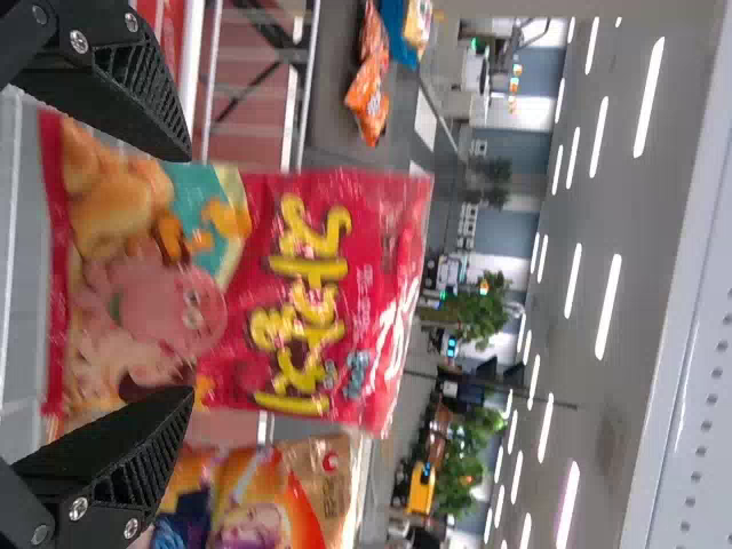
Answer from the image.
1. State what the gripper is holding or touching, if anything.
The gripper's jaws are around a red snack bag with yellow lettering and a pink octopus on it.
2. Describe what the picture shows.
A sideways view from a gripper shows its black jaws at a red snack bag with a pink cartoon octopus, with another colourful bag nearby and a large room with plants and ceiling lights behind.
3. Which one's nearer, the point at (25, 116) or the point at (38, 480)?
The point at (38, 480), by the look of it.
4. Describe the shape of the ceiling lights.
Long, thin strips
